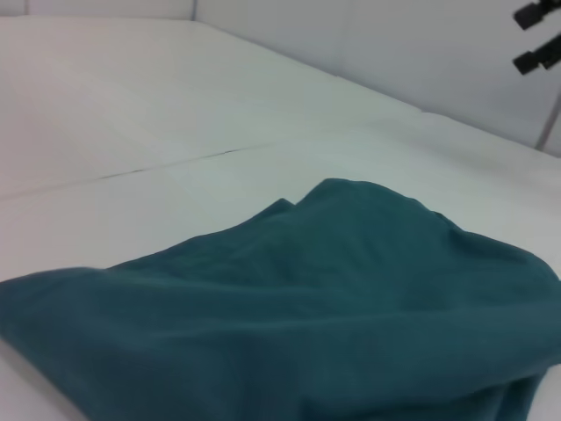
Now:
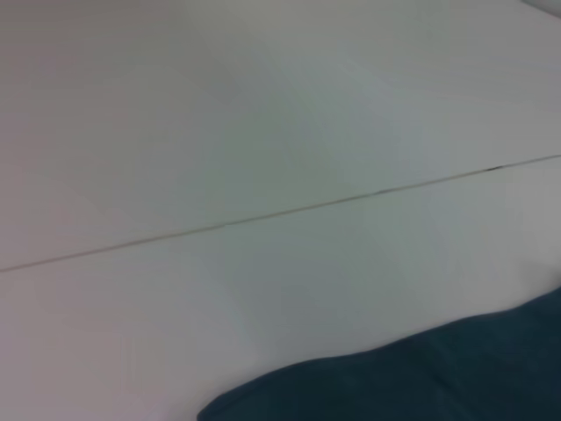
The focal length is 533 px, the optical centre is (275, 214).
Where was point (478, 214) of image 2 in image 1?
[212, 178]
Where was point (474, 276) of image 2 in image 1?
[206, 212]
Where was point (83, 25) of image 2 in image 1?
out of view
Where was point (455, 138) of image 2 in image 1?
[198, 134]
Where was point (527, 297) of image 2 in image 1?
[242, 220]
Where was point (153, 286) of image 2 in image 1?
out of view
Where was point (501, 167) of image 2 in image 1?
[232, 150]
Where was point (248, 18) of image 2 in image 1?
[13, 57]
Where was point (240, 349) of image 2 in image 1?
[18, 269]
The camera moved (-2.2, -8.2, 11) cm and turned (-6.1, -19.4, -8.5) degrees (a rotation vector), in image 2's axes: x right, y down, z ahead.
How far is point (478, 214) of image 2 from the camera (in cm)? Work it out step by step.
In image 1: (212, 178)
Lens distortion: small
Corrected for the turn = (212, 178) rotated by (6.1, 19.4, 8.5) degrees = (405, 123)
Disparity in y = 123 - 214 = -91 px
Pixels from centre = 123 - 214 = -91 px
Depth = (focal length × move down - pixels from centre × move ahead) / disparity = (533 × (-8.2) - (-91) × 11) / (-91) = (-4370.6 - (-1001)) / (-91) = -3369.6 / (-91) = 37.0 cm
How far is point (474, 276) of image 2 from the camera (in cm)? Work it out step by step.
In image 1: (206, 212)
Lens distortion: small
Corrected for the turn = (206, 212) rotated by (6.1, 19.4, 8.5) degrees = (394, 158)
Disparity in y = 158 - 276 = -118 px
Pixels from centre = 158 - 214 = -56 px
Depth = (focal length × move down - pixels from centre × move ahead) / disparity = (533 × (-8.2) - (-56) × 11) / (-118) = (-4370.6 - (-616)) / (-118) = -3754.6 / (-118) = 31.8 cm
